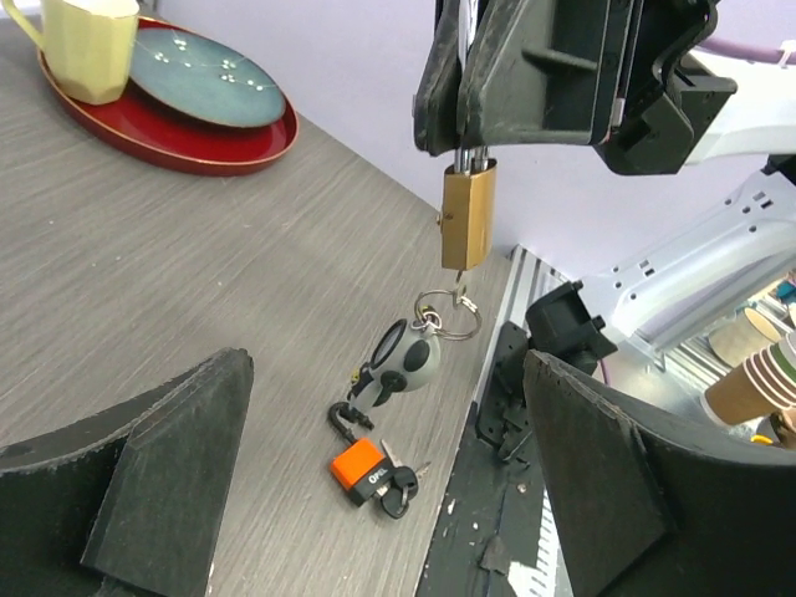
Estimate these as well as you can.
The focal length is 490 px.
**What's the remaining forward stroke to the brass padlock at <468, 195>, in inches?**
Approximately 0.7 inches.

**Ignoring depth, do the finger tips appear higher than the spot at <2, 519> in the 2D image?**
Yes.

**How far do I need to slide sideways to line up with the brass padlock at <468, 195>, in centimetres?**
2.1 centimetres to the right.

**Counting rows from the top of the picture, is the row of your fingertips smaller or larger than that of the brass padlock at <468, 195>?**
Larger.

